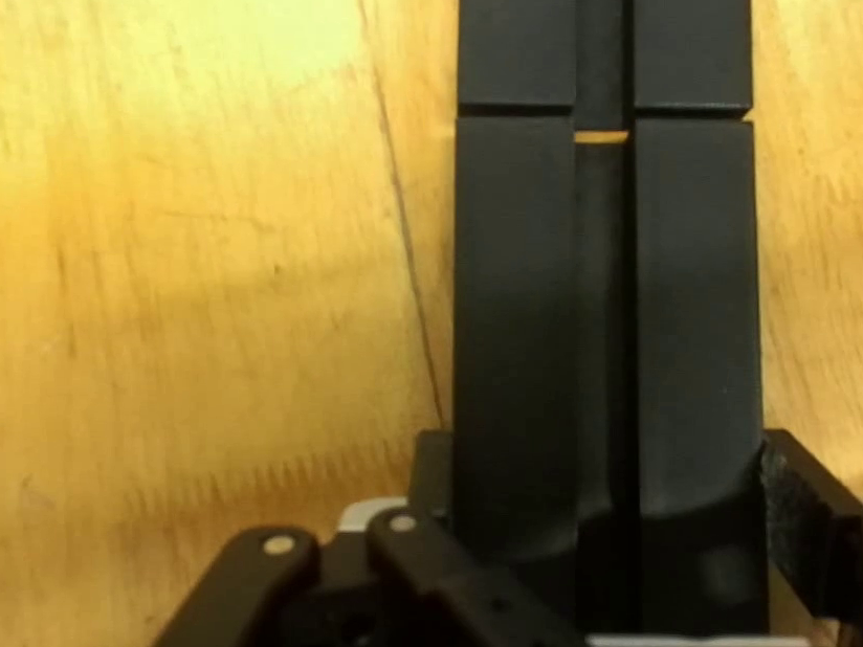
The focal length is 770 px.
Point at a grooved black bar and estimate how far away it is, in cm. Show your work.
Position in the image: (698, 330)
Endpoints: (636, 377), (759, 374)
Apparent size = √((759 − 636)² + (377 − 374)²) = 123 px
True size ≈ 2.5 cm
Depth = focal length × true size / apparent size = 770 × 2.5 / 123 = 15.7 cm
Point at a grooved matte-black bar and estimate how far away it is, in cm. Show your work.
Position in the image: (693, 16)
Endpoints: (634, 49), (751, 49)
Apparent size = 751 − 634 = 117 px
True size ≈ 2.6 cm
Depth = focal length × true size / apparent size = 770 × 2.6 / 117 = 17.1 cm
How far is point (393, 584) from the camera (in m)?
0.112
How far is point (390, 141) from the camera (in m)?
0.177
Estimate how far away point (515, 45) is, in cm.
16.6
